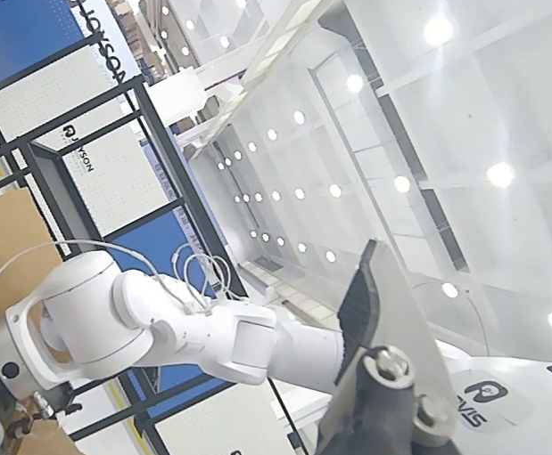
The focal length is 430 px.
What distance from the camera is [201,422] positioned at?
3.228 m

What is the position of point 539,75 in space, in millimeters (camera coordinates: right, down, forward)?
(2969, -1742, 5616)

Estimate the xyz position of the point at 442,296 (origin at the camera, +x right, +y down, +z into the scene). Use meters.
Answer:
(2.389, 1.007, 7.036)

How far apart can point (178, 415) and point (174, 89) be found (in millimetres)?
4850

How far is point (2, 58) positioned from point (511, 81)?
5609 mm

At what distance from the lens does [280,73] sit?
23.813 ft

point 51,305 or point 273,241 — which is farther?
point 273,241

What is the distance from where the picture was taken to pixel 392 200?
714.0cm

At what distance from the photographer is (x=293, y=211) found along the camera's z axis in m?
7.845

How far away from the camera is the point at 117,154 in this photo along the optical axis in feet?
10.019

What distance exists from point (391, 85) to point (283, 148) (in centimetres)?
196.9

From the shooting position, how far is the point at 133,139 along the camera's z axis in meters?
3.071

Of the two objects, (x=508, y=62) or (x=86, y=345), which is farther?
(x=508, y=62)

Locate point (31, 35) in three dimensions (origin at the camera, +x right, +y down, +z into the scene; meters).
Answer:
(-1.750, -1.434, 2.784)

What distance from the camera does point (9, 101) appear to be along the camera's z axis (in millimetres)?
2788

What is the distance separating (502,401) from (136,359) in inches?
12.83

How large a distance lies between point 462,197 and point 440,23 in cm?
225.7

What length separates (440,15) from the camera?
5794 millimetres

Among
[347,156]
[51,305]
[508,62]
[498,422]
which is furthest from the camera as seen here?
[347,156]

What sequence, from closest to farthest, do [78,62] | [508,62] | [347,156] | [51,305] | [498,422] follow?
[51,305]
[498,422]
[78,62]
[508,62]
[347,156]

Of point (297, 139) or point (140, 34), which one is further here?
point (297, 139)

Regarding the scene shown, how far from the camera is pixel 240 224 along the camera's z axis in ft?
25.091

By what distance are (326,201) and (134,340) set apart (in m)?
7.428
